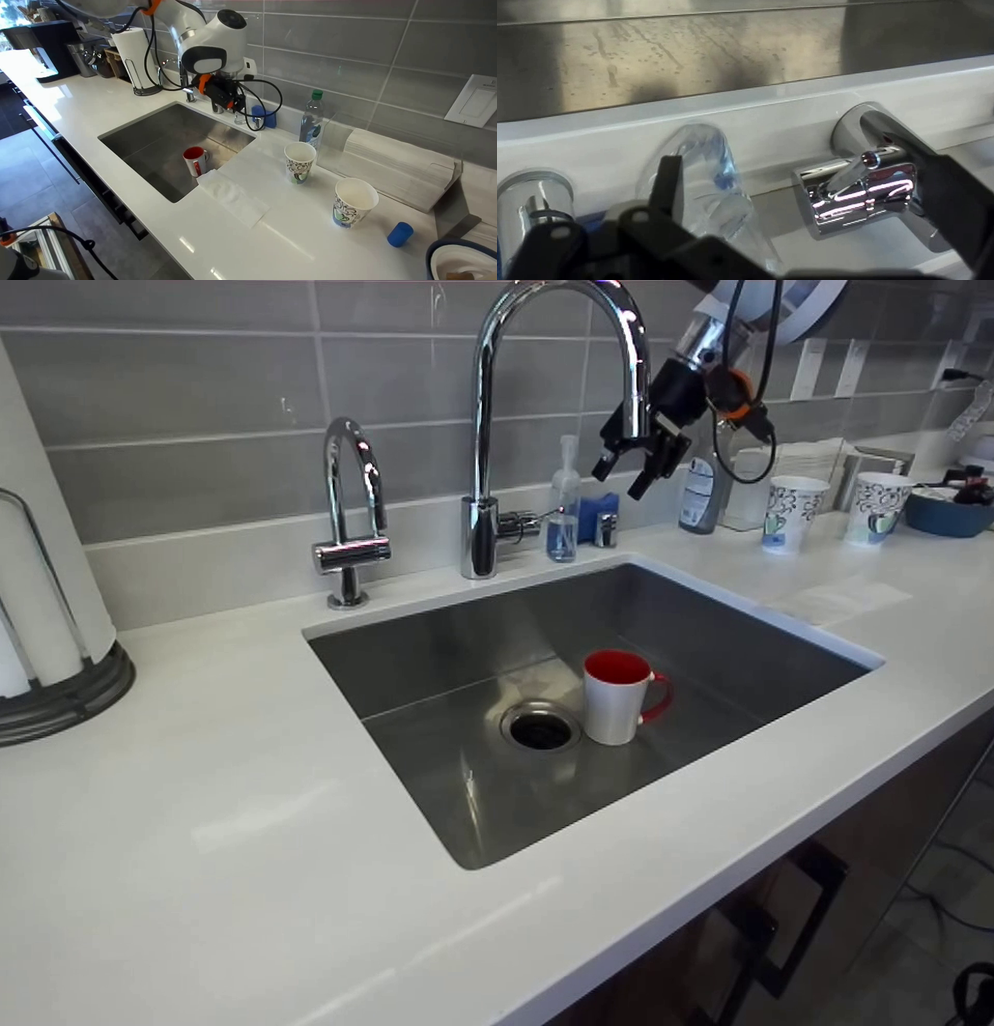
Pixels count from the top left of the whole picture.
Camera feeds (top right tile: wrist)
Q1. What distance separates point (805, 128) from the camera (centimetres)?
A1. 35 cm.

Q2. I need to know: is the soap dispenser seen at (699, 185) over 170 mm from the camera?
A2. Yep.

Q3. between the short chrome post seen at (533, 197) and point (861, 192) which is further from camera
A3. Point (861, 192).

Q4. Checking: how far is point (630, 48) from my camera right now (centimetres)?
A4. 35 cm.

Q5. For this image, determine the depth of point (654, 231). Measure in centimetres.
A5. 11 cm.

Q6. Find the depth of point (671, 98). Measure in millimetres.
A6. 299 mm.

